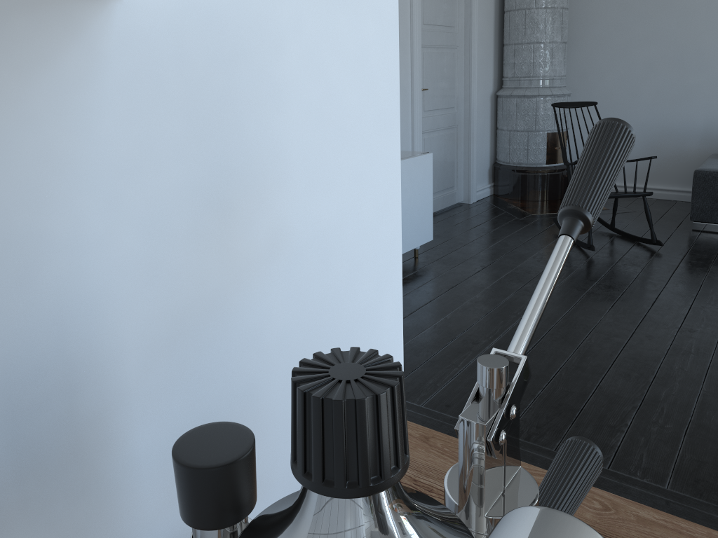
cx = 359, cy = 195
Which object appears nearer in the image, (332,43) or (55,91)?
(55,91)

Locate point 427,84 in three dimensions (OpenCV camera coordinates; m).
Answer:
(0.58, -0.95, 5.25)

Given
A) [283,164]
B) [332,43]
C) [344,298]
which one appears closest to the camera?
[283,164]

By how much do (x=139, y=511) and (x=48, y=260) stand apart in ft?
0.65

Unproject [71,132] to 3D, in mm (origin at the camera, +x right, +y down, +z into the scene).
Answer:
(-170, -37, 367)

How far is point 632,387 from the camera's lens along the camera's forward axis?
8.19ft

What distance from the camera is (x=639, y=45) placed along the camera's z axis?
5845 millimetres

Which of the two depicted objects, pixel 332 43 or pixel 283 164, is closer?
pixel 283 164

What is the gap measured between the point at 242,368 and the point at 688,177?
20.3 ft

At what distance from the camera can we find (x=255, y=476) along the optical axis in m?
0.21

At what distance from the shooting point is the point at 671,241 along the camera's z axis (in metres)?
4.53

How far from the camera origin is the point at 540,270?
13.0 ft

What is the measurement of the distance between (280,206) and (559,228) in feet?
15.2

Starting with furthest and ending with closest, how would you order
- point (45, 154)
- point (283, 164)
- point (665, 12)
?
point (665, 12) → point (283, 164) → point (45, 154)

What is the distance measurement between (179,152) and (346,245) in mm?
219

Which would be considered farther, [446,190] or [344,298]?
[446,190]

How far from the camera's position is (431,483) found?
61 centimetres

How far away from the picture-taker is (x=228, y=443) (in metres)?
0.21

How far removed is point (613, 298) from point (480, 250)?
3.75ft

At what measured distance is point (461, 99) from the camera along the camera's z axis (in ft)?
19.0

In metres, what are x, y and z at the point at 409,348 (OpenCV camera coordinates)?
(0.24, 0.72, 2.90)

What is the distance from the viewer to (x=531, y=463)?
2023 mm

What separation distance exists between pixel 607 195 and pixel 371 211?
0.32 m
